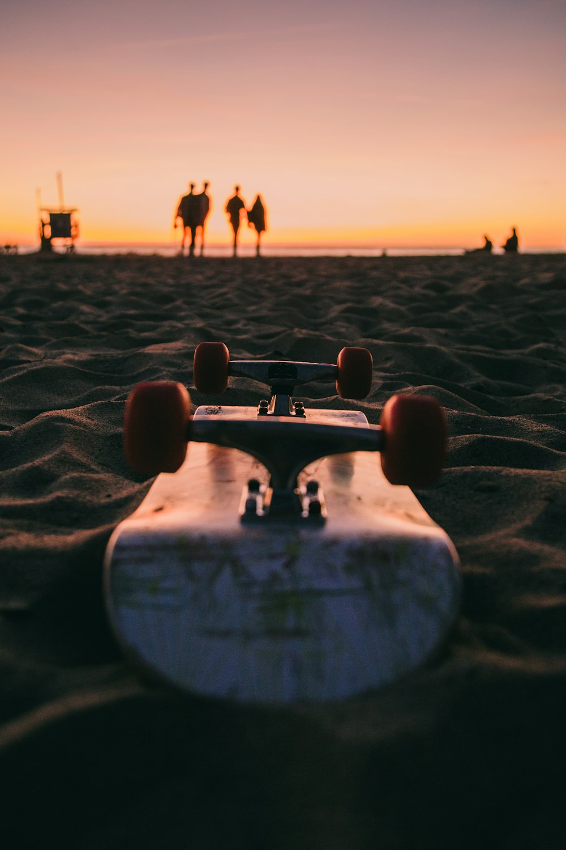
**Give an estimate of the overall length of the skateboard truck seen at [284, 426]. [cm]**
~20.5 cm

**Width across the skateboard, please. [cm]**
~22.7 cm

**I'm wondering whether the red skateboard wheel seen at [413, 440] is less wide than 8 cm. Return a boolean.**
True

